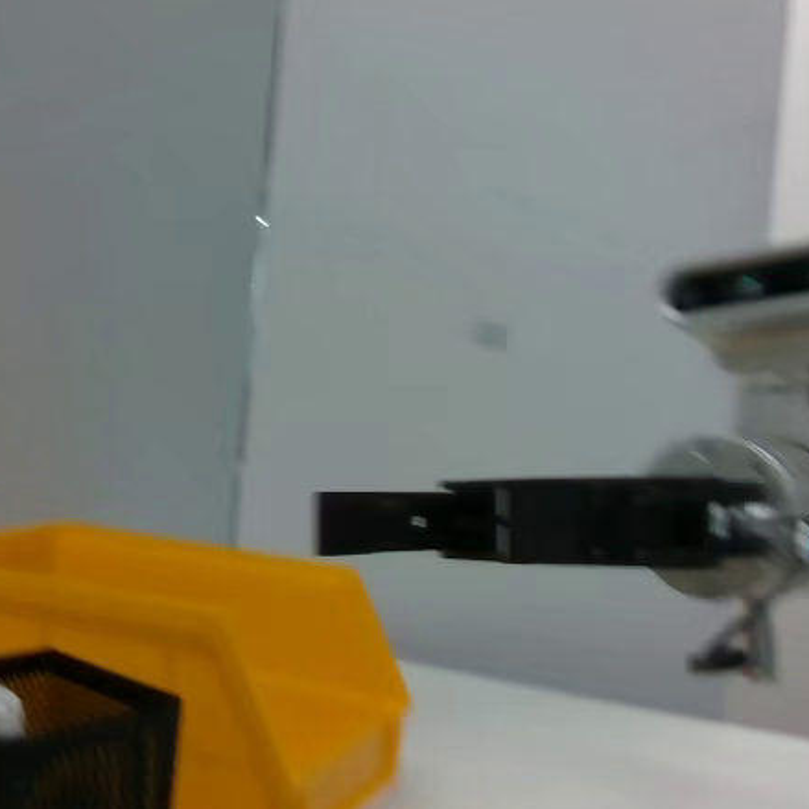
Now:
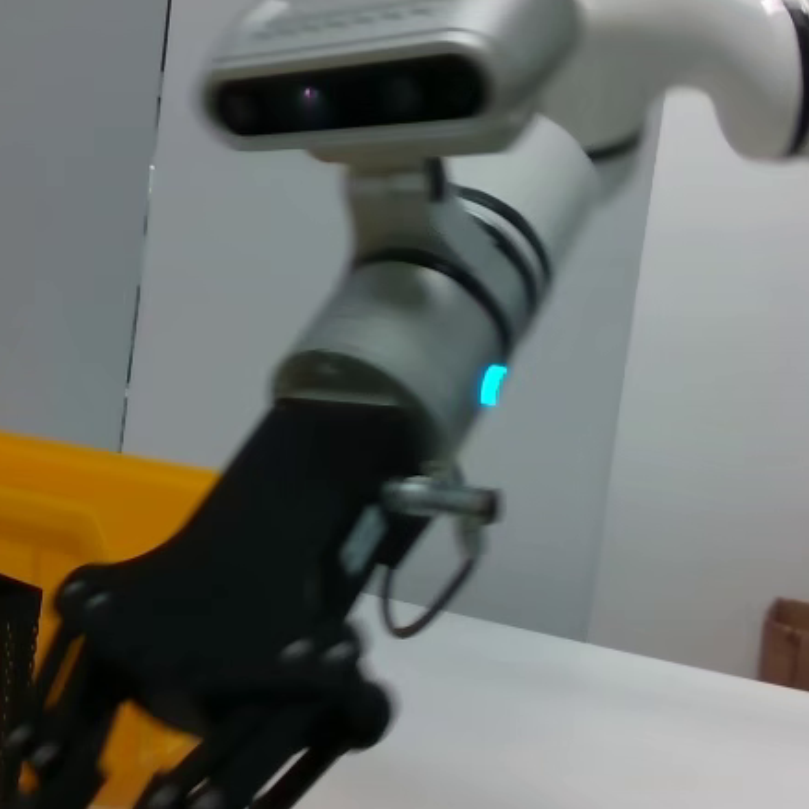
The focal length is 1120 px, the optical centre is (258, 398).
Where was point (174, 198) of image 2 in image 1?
[277, 288]
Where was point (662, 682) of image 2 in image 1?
out of view
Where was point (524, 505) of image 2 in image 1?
[652, 583]
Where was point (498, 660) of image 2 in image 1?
[638, 749]
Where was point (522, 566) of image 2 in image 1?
[654, 646]
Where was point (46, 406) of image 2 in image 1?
[163, 499]
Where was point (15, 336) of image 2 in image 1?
[131, 433]
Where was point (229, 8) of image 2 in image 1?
[324, 104]
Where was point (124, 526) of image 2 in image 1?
[249, 622]
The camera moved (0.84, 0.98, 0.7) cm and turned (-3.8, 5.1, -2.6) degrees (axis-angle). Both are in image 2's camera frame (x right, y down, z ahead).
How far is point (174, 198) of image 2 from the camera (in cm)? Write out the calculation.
In image 1: (277, 288)
Lens distortion: small
With the camera's turn undone = (277, 288) rotated by (3.8, -5.1, 2.6) degrees = (184, 211)
Shift in y = 211 - 198 = 13 px
Pixels from centre = 211 - 398 = -187 px
Depth = (focal length × move down - pixels from centre × move ahead) / shift = (1120 × 0.98 - (-187) × 0.7) / 13 = (1097.6 - (-130.9)) / 13 = 1228.5 / 13 = 94.5 cm
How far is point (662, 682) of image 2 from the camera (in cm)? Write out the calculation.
In image 1: out of view, so can't triangulate
Depth ≈ 71.5 cm
